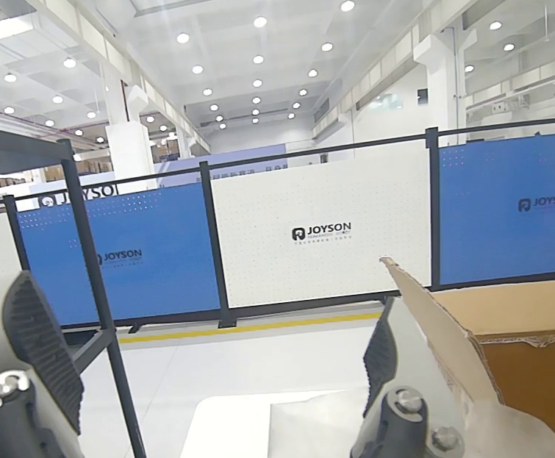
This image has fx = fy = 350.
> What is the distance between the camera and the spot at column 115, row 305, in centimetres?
Depth: 244.4 centimetres.
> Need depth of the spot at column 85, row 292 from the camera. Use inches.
It's about 94.3 inches away.
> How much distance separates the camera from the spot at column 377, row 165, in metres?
2.506 metres, roughly.
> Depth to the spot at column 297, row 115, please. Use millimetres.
Approximately 6399 millimetres.
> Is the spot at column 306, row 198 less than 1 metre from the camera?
No
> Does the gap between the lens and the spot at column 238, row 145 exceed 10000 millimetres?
No
